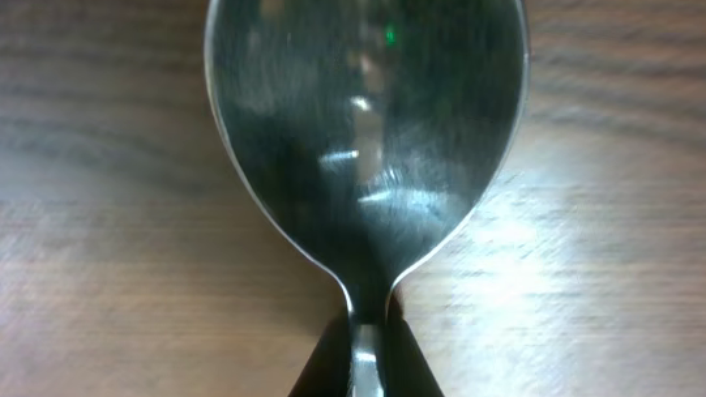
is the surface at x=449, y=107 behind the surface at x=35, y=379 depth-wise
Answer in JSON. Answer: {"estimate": false}
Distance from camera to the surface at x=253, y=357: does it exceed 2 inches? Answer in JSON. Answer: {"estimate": true}
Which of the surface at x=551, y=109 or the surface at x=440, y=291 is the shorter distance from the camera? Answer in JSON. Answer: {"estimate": "surface at x=551, y=109"}
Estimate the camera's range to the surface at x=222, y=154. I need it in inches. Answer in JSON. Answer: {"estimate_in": 2.9}
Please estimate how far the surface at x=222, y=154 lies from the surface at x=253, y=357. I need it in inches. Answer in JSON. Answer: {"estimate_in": 2.1}
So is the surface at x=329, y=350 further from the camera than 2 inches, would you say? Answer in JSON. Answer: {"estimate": true}
